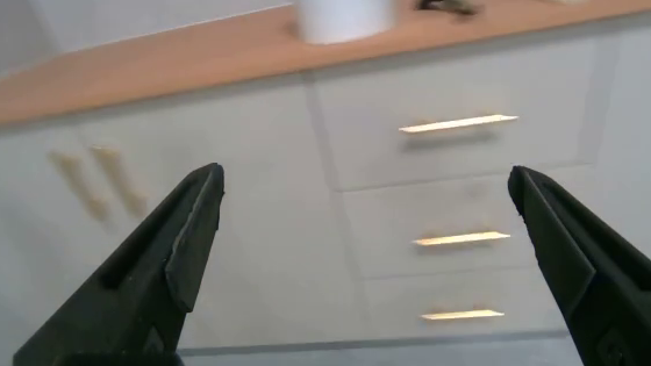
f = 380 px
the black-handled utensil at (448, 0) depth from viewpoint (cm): 57
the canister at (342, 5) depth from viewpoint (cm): 52
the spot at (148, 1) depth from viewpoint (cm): 111
